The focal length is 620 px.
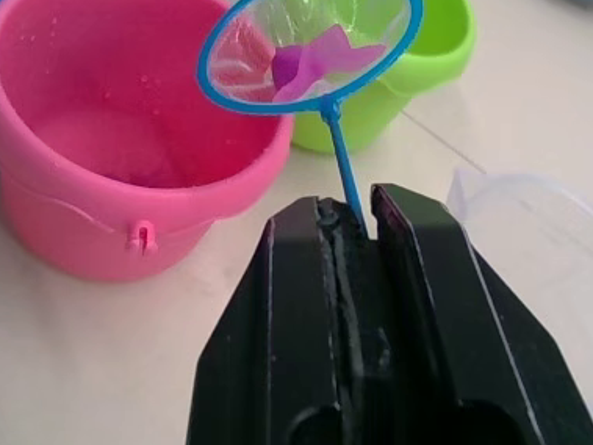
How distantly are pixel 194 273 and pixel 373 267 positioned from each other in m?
0.218

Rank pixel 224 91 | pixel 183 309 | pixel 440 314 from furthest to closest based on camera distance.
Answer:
pixel 183 309 > pixel 224 91 > pixel 440 314

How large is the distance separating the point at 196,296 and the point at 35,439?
0.275 feet

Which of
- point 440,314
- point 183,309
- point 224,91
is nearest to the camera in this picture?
point 440,314

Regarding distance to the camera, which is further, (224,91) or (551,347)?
(224,91)

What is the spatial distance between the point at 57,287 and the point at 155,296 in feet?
0.134

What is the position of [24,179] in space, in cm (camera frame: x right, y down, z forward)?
(-8.9, -1.4, 20.1)

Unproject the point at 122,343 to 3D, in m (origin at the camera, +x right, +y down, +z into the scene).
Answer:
(-0.072, 0.050, 0.258)

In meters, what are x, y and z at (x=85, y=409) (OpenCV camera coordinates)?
(-0.081, 0.071, 0.241)

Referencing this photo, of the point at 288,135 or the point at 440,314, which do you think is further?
the point at 288,135

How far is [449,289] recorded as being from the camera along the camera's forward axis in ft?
0.214

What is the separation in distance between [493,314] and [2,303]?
9.09 inches

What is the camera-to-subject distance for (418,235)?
7.2cm

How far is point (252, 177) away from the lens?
22.2 cm

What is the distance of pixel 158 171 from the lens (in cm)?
29.2

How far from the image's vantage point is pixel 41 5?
8.79 inches

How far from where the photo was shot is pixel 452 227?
0.074m

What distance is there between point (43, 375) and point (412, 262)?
0.212 meters

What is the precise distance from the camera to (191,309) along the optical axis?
0.276m

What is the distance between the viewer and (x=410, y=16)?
7.38 inches

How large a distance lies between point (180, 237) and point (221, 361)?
18.0 cm

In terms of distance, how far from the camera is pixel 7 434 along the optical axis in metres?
0.229
